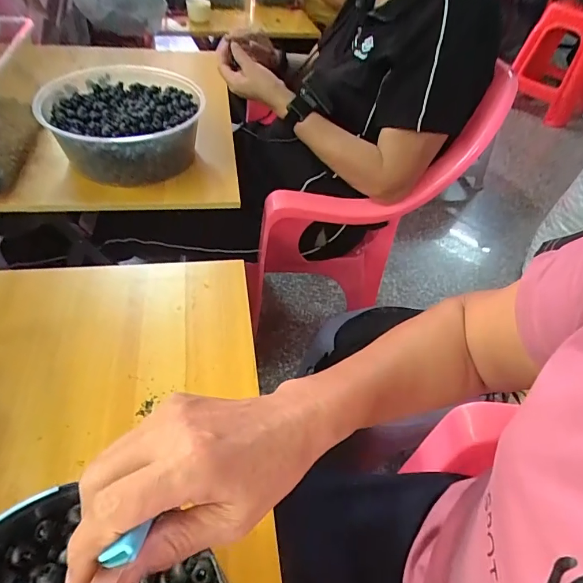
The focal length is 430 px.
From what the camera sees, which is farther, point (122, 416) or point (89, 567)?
point (122, 416)

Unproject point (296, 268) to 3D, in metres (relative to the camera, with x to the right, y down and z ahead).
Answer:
(0.010, -0.048, 0.900)

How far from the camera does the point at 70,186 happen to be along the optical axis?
2.053 ft

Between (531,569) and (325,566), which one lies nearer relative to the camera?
(531,569)

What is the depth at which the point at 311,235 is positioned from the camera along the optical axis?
79.5 cm

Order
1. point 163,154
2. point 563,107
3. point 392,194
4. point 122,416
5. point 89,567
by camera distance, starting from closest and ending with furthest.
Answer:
point 89,567 < point 122,416 < point 163,154 < point 392,194 < point 563,107

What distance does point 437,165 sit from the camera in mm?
693

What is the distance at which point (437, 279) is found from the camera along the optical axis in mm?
1293

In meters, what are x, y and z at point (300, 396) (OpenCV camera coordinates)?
(0.006, 0.067, 0.273)

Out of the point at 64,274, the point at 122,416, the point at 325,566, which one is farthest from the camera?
the point at 64,274

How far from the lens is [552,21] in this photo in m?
1.797

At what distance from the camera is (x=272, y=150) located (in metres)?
0.873

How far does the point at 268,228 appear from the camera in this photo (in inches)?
29.86

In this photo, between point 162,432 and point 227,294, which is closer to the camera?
point 162,432

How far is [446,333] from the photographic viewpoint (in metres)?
0.353

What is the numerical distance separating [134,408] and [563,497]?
35.0cm

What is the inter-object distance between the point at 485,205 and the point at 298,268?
97.0cm

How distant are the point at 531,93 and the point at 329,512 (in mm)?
2103

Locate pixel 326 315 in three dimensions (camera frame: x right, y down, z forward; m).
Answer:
(0.099, 0.067, 1.184)

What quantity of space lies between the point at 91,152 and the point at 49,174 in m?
0.108

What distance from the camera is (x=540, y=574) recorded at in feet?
0.624

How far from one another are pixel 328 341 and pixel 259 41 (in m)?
0.571

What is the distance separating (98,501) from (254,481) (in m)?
0.074
